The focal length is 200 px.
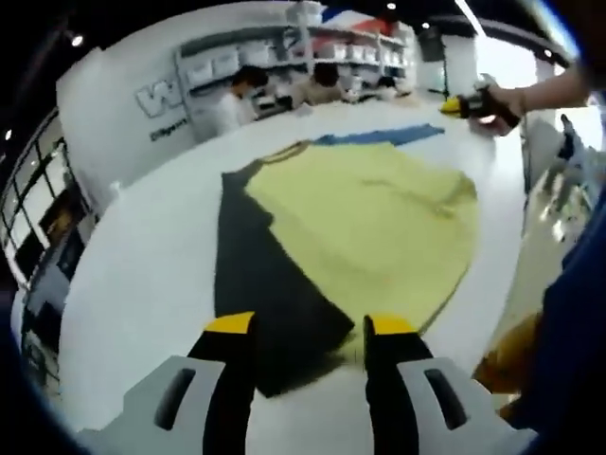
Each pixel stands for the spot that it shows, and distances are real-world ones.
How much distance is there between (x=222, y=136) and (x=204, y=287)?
959 millimetres

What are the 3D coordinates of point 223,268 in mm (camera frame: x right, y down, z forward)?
(-90, 44, 199)

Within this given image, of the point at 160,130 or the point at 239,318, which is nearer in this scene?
the point at 239,318

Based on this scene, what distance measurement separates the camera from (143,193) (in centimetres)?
53.9

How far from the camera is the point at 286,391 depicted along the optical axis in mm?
109

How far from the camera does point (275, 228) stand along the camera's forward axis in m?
0.245

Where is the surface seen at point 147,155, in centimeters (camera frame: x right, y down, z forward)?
(-202.8, -90.3, 181.6)

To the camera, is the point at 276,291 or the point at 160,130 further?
the point at 160,130

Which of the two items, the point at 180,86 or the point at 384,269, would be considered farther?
the point at 180,86

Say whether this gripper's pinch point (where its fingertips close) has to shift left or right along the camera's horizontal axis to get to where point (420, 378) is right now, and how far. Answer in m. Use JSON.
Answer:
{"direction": "right", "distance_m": 0.043}

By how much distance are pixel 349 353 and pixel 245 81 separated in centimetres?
150.9

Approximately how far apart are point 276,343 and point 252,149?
55.5 cm

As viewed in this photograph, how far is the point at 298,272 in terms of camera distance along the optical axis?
0.186 meters

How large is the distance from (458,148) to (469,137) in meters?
0.166

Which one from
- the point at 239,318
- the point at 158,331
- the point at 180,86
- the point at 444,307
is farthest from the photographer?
the point at 180,86

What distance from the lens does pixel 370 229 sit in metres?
0.217

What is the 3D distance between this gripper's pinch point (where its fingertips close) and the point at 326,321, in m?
0.031

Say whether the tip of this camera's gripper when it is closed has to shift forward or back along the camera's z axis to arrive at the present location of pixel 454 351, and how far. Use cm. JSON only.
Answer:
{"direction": "back", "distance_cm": 2.4}

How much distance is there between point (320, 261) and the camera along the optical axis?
0.196 metres

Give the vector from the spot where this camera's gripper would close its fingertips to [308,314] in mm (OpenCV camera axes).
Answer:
(3, 18, 25)

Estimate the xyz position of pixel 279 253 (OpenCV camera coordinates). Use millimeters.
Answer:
(-29, 27, 207)

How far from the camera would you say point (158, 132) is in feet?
5.886

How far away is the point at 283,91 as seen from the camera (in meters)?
2.172

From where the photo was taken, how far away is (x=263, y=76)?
1099mm

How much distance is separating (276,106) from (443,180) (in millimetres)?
2386

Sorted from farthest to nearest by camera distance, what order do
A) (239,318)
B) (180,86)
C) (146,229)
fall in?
(180,86), (146,229), (239,318)

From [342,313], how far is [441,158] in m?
0.377
